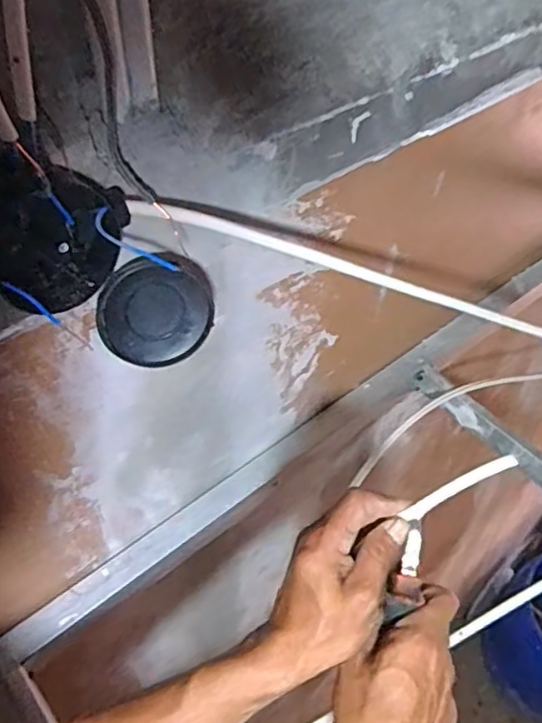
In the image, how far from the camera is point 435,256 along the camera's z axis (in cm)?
76.1

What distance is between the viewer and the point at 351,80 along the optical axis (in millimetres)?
504

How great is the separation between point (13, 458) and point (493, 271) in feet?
2.256

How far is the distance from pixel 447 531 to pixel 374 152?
1.426 metres

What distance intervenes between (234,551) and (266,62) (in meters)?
0.609

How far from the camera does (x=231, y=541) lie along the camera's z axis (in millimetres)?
825

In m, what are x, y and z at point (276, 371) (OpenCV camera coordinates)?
(0.006, 0.010, 0.665)

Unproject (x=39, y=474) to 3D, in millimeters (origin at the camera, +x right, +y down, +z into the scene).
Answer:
(-192, 94, 508)

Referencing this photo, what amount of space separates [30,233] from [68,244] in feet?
0.084

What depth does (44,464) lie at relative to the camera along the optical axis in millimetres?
507

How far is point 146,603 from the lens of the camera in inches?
29.68

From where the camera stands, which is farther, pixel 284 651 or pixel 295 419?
pixel 295 419

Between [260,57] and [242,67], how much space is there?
0.057ft

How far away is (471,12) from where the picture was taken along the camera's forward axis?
0.557 m

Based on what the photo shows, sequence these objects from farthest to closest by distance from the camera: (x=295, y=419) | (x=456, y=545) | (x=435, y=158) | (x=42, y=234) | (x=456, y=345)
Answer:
(x=456, y=545), (x=456, y=345), (x=295, y=419), (x=435, y=158), (x=42, y=234)

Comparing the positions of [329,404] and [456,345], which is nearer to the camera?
[329,404]

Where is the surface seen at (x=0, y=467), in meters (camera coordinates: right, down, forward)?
(-0.211, 0.083, 0.477)

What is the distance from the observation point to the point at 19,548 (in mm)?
539

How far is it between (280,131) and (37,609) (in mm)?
500

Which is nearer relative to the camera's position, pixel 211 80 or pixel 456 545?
pixel 211 80

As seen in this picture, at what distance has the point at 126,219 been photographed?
399 mm

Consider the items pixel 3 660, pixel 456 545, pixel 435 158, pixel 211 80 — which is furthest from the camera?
pixel 456 545

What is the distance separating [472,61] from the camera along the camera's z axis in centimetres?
58.2
